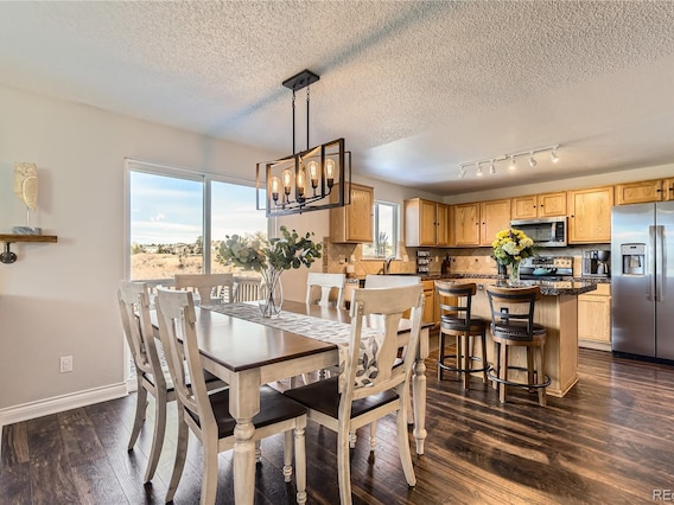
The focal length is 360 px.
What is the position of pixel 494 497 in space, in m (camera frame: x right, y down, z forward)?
(0.78, 1.22, 1.76)

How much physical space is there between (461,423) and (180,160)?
3.37 meters

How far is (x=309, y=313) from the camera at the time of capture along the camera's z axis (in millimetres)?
2554

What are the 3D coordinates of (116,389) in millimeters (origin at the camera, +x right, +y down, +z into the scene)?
(-1877, 1172, 3152)

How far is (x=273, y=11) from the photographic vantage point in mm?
1805

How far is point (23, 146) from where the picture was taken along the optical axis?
9.15 feet

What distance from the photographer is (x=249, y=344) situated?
68.0 inches

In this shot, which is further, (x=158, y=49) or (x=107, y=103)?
(x=107, y=103)

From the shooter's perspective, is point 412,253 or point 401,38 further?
point 412,253

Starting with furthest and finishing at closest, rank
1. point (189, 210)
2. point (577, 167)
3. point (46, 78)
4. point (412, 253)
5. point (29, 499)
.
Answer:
point (412, 253) > point (577, 167) > point (189, 210) > point (46, 78) > point (29, 499)

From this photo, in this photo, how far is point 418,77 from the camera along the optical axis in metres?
2.46

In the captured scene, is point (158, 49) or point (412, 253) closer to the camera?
point (158, 49)

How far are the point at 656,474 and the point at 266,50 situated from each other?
3.25 metres

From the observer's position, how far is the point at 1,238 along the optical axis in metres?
2.56

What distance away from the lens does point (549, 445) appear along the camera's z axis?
2.24 metres

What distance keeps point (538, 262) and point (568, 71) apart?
3.90 m

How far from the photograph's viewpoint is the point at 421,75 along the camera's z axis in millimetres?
2424

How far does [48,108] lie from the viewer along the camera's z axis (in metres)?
2.88

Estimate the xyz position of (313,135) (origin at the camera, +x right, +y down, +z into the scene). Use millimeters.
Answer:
(-227, -1168, 3611)

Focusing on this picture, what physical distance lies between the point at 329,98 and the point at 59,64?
177 centimetres

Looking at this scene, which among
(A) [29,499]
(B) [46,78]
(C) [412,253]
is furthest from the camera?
(C) [412,253]

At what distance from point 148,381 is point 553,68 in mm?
3151

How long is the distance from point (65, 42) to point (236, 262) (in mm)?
1581
